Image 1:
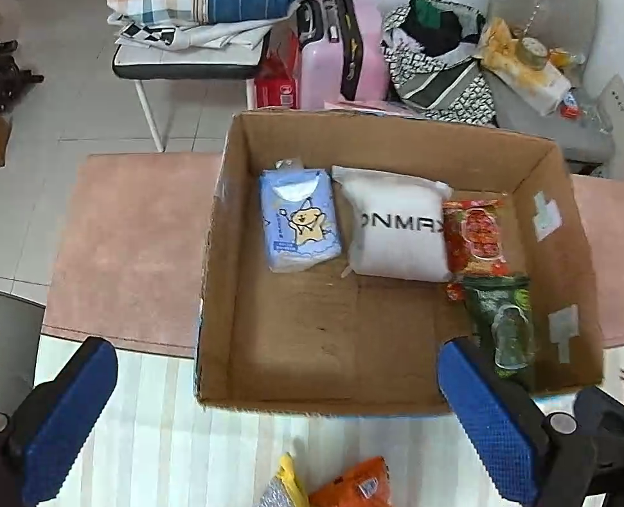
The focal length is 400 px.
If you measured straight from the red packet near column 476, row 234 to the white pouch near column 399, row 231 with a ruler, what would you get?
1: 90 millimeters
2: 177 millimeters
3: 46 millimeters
1
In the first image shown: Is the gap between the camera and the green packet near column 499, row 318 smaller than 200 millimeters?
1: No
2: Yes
1
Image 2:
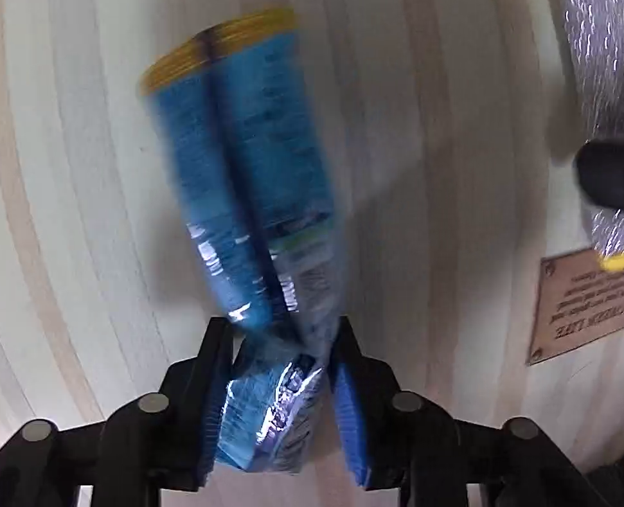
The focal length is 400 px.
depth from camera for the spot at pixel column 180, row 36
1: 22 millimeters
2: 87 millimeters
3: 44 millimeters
2
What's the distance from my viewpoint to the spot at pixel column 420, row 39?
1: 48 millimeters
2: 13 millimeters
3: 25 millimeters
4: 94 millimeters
4
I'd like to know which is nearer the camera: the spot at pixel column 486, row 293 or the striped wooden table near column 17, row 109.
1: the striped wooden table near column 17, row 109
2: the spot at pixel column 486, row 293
1
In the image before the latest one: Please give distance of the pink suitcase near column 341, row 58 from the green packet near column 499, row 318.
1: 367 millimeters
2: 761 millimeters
2
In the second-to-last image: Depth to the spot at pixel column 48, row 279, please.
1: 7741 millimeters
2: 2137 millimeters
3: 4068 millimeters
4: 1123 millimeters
4
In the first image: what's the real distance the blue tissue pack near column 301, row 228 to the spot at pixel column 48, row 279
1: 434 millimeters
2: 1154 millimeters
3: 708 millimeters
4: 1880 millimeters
2
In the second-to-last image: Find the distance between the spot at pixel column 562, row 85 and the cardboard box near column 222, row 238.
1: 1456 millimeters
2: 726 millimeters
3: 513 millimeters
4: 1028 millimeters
4
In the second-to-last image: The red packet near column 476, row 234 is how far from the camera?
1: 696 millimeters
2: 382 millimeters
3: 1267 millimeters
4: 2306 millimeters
2
